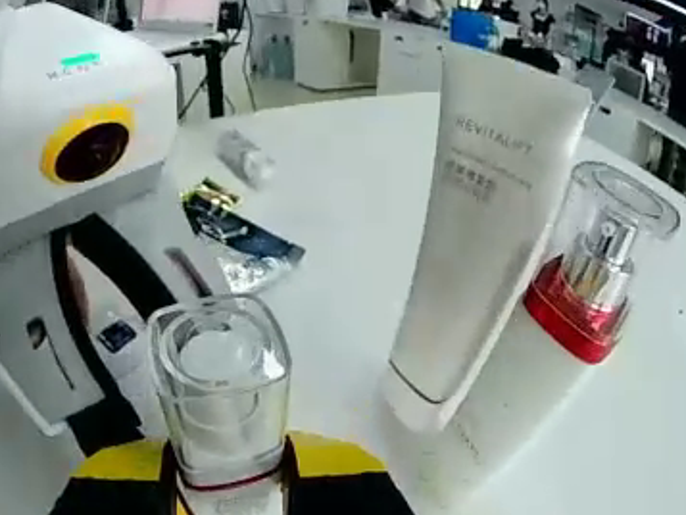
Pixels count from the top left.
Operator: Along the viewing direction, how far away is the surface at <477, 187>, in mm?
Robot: 146 mm
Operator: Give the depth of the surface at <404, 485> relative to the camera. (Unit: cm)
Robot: 19.0 cm
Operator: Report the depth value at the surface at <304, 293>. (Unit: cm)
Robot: 30.2 cm
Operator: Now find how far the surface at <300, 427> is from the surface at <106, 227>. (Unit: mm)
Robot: 149 mm
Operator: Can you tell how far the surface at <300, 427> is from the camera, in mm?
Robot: 211 mm
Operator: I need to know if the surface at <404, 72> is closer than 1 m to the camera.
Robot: no
